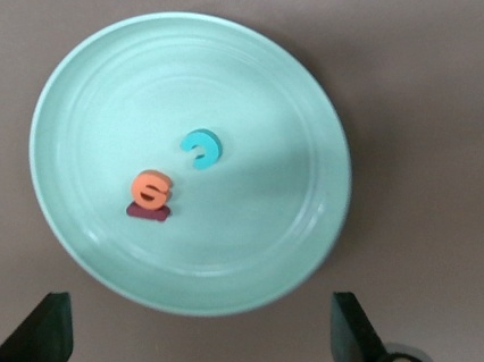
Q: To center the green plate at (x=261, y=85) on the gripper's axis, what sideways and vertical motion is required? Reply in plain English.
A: To line the gripper up with the green plate at (x=261, y=85) in its own frame, it should move 28 millimetres right and 83 millimetres up.
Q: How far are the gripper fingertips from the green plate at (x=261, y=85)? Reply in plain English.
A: From the fingertips, the distance to the green plate at (x=261, y=85) comes to 135 millimetres.
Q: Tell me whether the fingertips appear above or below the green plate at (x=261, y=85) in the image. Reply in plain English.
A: The fingertips appear below the green plate at (x=261, y=85) in the image.
